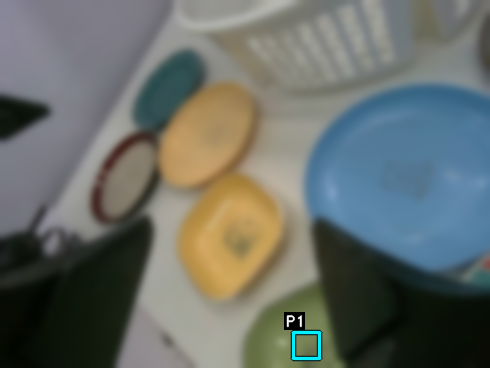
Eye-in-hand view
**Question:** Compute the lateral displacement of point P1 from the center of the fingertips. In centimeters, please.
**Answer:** 7 centimeters to the right

